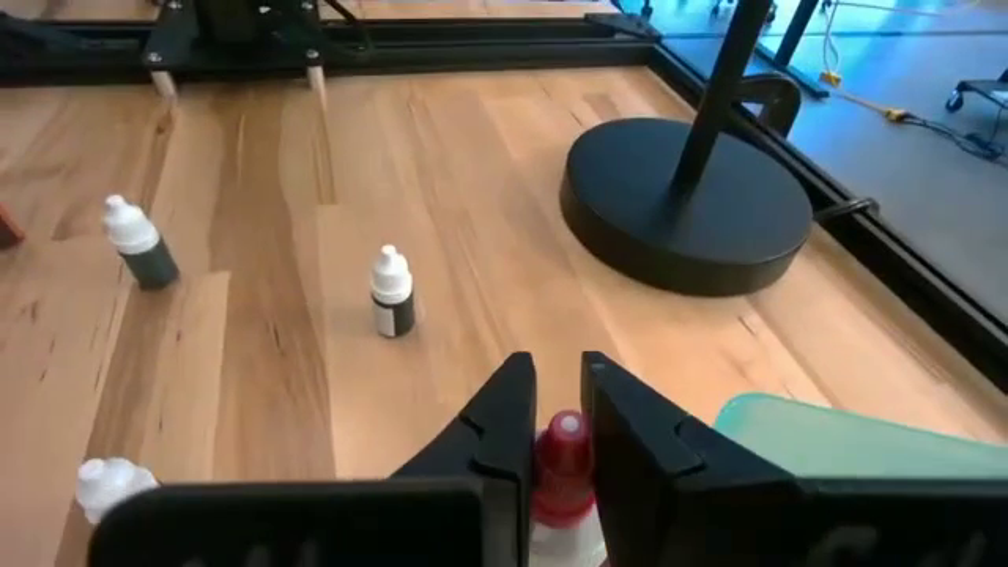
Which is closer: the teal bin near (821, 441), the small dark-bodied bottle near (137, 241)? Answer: In the comparison between the teal bin near (821, 441) and the small dark-bodied bottle near (137, 241), the closer to the camera is the teal bin.
